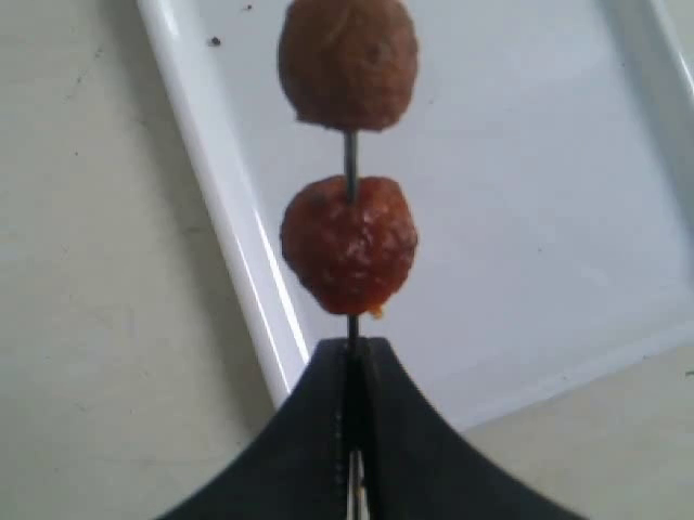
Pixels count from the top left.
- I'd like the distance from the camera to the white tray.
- Roughly 0.213 meters.
